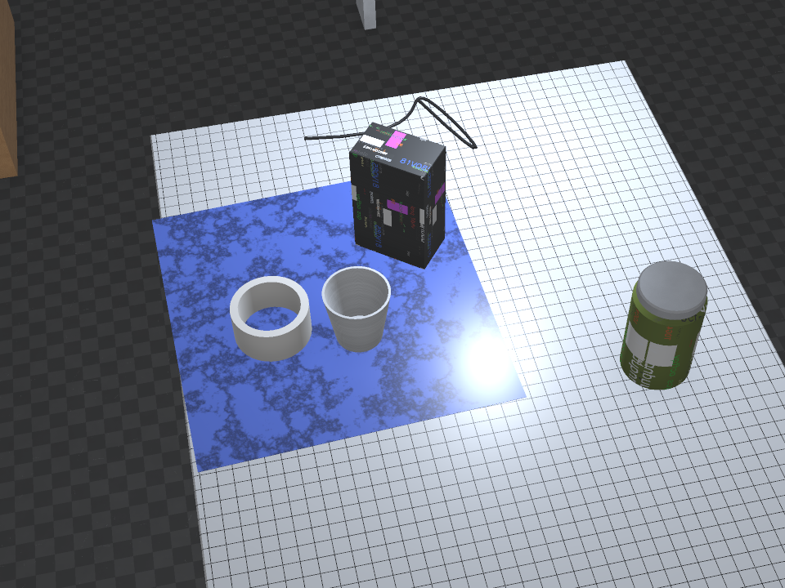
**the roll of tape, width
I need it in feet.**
0.3 ft

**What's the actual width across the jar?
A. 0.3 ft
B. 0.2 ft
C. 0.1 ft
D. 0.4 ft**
A

